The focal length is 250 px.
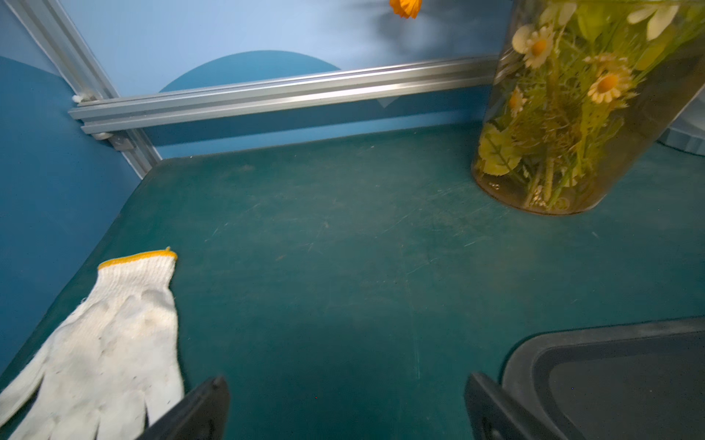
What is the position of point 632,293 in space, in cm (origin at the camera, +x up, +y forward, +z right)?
(-4.4, 20.2, 23.3)

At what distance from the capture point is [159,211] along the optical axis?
31.4 cm

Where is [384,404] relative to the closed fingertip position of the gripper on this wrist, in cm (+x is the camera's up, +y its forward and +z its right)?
(-5.6, 7.1, 2.4)

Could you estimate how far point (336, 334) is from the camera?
198mm

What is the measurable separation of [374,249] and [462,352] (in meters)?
0.11

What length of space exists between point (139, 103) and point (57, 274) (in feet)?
0.70

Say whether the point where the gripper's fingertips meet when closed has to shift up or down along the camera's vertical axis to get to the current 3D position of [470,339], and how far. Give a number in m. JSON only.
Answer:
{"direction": "down", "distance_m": 0.024}

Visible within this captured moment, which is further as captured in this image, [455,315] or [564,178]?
[564,178]

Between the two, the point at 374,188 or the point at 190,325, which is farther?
the point at 374,188

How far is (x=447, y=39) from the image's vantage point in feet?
1.15

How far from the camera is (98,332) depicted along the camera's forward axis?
20.6 centimetres

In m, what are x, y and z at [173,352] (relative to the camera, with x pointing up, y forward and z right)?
(-0.086, 0.195, -0.139)

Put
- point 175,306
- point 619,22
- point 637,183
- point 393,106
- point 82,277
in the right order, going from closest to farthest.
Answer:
point 619,22 → point 175,306 → point 82,277 → point 637,183 → point 393,106

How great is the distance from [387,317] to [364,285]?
3.4cm

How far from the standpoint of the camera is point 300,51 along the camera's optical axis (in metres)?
0.35

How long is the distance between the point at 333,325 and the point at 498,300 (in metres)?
0.14

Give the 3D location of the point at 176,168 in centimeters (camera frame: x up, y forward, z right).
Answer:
(9.7, 37.8, -26.2)

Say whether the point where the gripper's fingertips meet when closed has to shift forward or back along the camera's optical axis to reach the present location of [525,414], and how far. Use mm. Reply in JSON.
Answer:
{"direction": "back", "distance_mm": 26}

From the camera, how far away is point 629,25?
16.1 centimetres

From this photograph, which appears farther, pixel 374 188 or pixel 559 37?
pixel 374 188

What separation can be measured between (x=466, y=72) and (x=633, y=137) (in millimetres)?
202

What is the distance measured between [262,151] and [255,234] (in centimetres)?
16.9

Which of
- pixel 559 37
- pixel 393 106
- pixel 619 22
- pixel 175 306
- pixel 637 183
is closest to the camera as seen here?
pixel 619 22

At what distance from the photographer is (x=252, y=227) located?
11.10 inches

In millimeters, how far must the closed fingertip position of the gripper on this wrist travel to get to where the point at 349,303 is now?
119

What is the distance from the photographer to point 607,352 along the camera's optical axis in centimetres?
17.6

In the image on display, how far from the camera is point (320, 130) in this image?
16.08 inches
